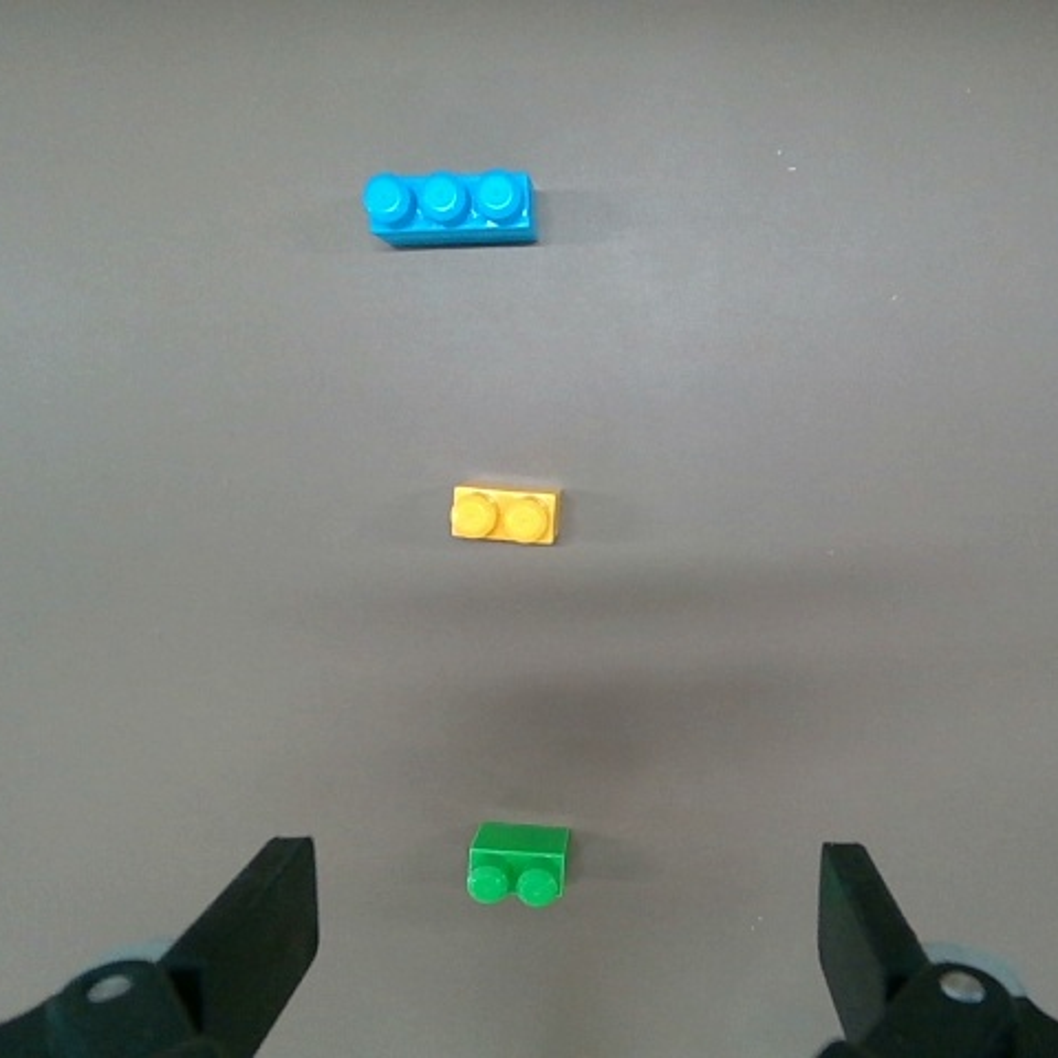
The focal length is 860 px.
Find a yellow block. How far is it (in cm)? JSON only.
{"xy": [508, 516], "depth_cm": 51.9}
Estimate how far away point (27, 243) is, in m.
0.539
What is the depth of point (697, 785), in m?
0.590
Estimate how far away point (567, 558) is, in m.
0.566
